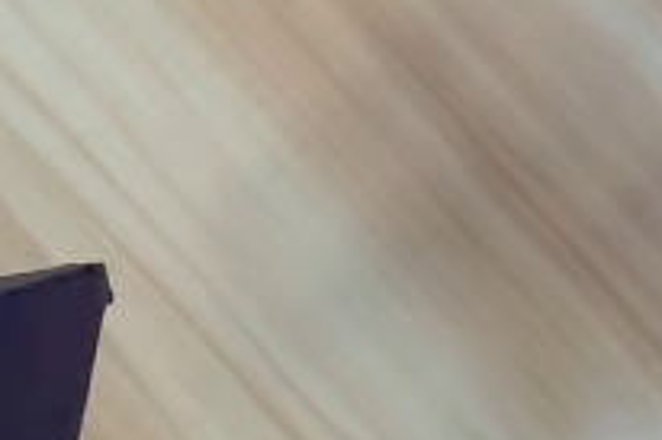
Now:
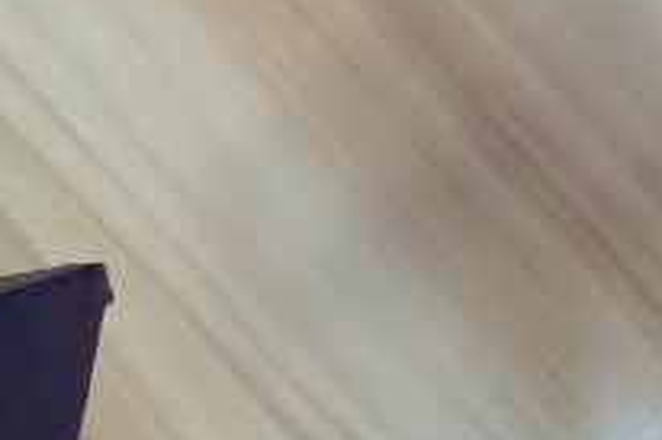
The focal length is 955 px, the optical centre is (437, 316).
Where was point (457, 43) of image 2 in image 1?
[460, 87]
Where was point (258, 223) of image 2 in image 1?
[273, 252]
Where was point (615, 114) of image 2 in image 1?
[605, 152]
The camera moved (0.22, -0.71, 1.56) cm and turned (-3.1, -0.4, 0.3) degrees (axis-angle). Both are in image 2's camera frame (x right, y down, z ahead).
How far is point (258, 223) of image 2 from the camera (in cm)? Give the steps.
Match in image 1: (273, 252)
Lens distortion: small
Without the rotation = (273, 252) rotated by (3.1, 0.4, -0.3) degrees = (279, 201)
Disparity in y = 201 - 223 = -22 px
Pixels from centre = 201 - 316 = -115 px
Depth = (focal length · move down - pixels from centre · move ahead) / disparity = (955 · (-0.71) - (-115) · 1.56) / (-22) = (-678.05 - (-179.4)) / (-22) = -498.65 / (-22) = 22.7 cm
